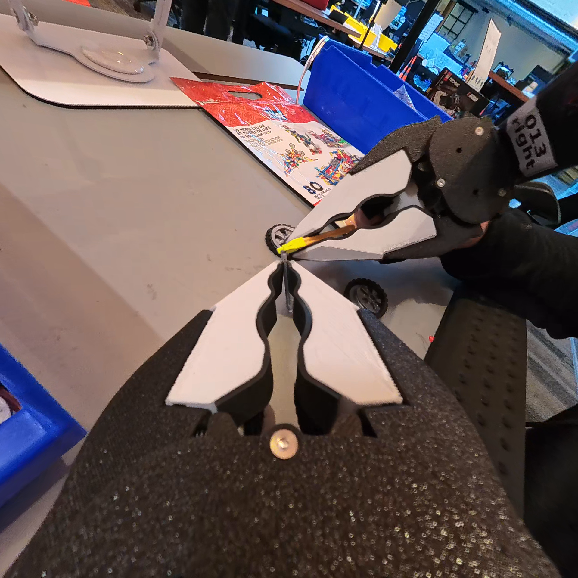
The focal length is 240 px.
Q: does the spot at x=523, y=80 exceed 100 cm in distance from the camera
(Y/N)
A: Y.
Q: The spot at x=258, y=345 or the spot at x=389, y=172: which one is farther away from the camera?
A: The spot at x=389, y=172.
Q: Tell me how far into the scene the spot at x=467, y=194 sits, measured from the camera. A rough figure will do.
A: Approx. 17 cm.
Q: Who's closer to the camera, the spot at x=14, y=55 or the spot at x=281, y=98?
A: The spot at x=14, y=55.
